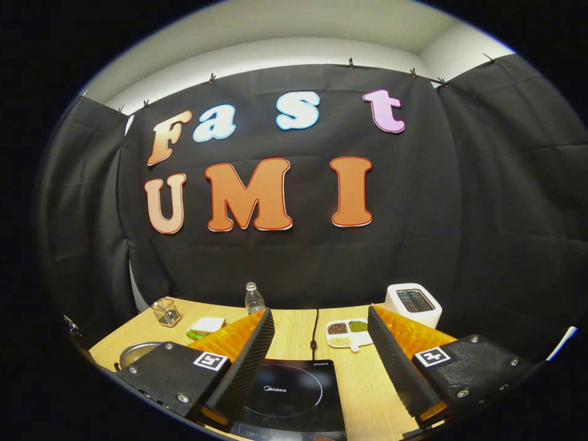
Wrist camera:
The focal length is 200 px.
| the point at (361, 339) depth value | 17.9 in. |
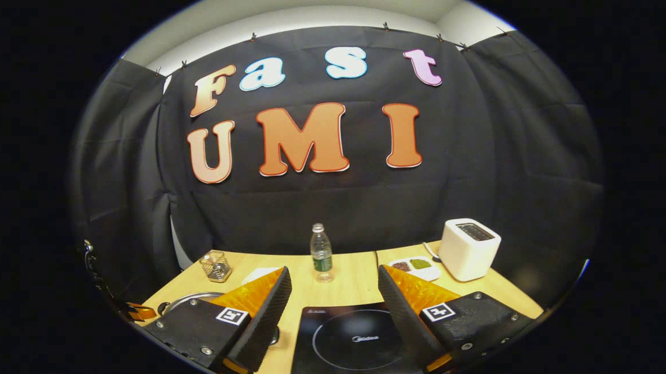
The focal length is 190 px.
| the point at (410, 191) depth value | 27.2 in. |
